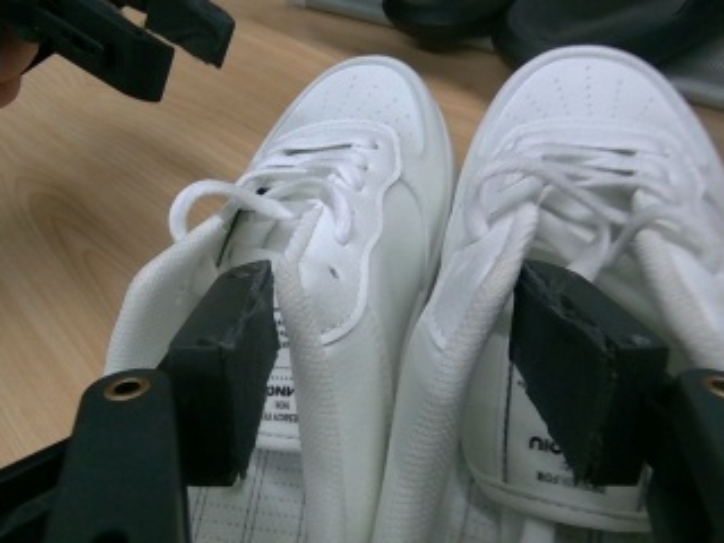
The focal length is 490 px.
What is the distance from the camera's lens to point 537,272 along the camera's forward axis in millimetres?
95

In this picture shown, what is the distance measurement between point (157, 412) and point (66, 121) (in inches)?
15.88

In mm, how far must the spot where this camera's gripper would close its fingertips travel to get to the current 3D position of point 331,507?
52

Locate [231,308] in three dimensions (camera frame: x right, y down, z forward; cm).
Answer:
(-2.1, 0.6, 8.0)

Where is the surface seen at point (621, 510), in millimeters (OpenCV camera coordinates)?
(54, 50, 102)

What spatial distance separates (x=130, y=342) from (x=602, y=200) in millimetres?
132

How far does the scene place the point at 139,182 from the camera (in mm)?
316

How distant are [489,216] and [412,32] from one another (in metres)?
0.210

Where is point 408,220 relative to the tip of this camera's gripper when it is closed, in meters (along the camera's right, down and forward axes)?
(0.009, -0.024, 0.061)

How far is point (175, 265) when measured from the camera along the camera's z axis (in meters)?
0.120

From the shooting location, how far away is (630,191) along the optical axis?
0.453 ft

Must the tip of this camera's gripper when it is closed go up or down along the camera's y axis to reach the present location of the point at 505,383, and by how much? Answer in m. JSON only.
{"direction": "down", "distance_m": 0.024}

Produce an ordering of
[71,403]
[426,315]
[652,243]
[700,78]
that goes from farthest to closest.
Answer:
[700,78], [71,403], [426,315], [652,243]

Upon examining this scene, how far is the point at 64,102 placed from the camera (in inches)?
15.62

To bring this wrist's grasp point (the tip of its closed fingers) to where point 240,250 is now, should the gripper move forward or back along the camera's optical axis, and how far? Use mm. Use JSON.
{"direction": "forward", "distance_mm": 55}

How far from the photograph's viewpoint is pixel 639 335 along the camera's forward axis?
0.237 ft

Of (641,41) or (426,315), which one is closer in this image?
(426,315)

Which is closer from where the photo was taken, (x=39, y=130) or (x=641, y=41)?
(x=641, y=41)

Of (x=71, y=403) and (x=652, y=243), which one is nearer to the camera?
(x=652, y=243)

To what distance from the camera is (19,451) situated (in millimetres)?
225

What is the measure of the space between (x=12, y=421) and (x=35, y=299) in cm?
7.4

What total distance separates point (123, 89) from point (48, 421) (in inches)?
6.33

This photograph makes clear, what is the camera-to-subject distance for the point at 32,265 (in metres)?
0.293

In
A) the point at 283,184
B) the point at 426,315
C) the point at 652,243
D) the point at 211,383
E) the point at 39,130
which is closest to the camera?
the point at 211,383

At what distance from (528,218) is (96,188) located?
0.297 meters

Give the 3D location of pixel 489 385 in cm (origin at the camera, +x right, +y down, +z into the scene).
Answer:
(3.6, 3.2, 13.8)

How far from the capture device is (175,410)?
6.1 centimetres
